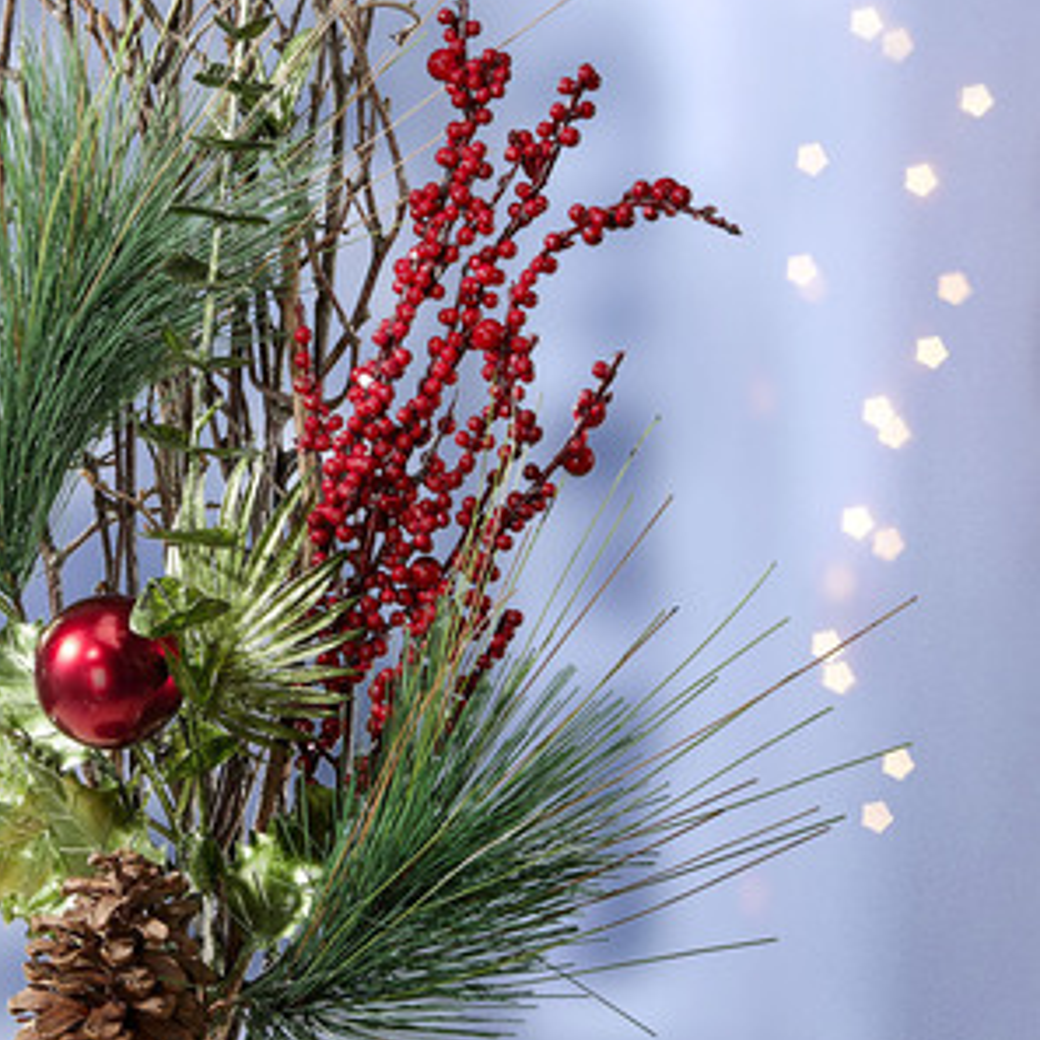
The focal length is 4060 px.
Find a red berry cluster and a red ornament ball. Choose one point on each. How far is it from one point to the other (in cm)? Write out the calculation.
Red berry cluster: pixel (463, 337), depth: about 135.9 cm
Red ornament ball: pixel (103, 674), depth: about 132.1 cm
Difference across the image: about 16.2 cm
Depth difference = 135.9 - 132.1 = 3.8 cm
Total distance = sqrt(difference across the image^2 + depth difference^2) = sqrt(16.2^2 + 3.8^2) = 16.6 cm
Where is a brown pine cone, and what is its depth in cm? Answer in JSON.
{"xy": [117, 1003], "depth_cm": 132.7}
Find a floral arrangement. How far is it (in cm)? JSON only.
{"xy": [183, 348], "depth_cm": 135.6}
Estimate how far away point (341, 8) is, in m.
1.407
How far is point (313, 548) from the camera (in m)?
1.359
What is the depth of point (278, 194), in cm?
137.8
